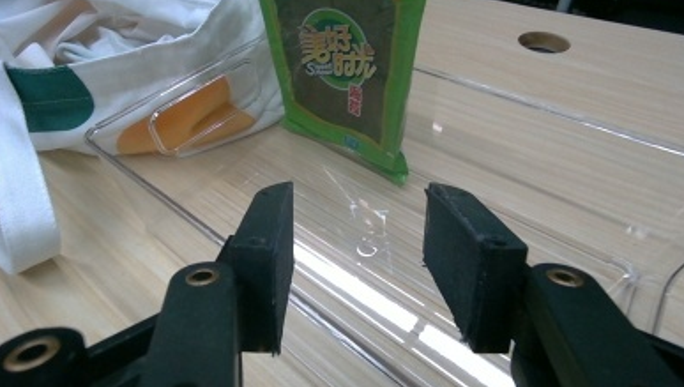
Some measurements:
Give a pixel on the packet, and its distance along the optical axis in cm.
(343, 64), 22.5 cm

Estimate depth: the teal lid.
I can't tell, because I don't see any teal lid.

